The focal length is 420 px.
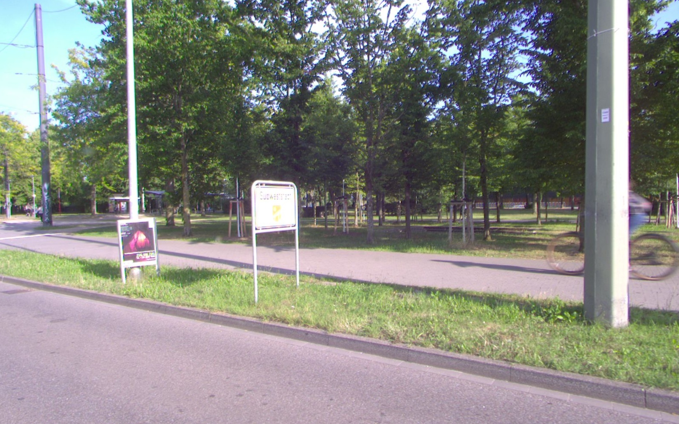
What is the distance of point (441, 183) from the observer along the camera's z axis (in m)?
27.4

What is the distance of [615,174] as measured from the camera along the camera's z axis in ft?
14.9

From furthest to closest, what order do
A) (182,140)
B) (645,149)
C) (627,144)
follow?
(182,140) > (645,149) > (627,144)

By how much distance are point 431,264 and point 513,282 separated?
2146mm

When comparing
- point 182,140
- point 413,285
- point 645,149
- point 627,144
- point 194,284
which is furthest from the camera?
point 182,140

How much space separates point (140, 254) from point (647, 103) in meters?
11.1

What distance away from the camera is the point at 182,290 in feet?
23.9

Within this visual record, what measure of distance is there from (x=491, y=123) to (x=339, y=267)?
6.61m

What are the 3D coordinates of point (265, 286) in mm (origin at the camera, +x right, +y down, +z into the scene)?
(-1276, 1235, 7294)

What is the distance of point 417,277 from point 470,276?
93 centimetres

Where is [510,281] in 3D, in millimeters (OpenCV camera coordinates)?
(2904, 1132, 7074)

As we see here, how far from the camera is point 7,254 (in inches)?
511

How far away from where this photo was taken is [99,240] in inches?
649

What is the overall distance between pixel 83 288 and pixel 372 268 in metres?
5.55

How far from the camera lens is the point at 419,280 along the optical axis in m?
7.11

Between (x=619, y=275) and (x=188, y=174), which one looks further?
(x=188, y=174)

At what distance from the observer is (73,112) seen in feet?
81.5

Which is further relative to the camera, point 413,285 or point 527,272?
point 527,272

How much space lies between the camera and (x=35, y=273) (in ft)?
31.5

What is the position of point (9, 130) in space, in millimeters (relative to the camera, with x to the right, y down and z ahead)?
(-32718, -7759, 42454)

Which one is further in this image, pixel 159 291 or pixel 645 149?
pixel 645 149

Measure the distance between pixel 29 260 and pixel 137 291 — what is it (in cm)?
660

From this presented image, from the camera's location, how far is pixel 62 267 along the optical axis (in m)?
10.1
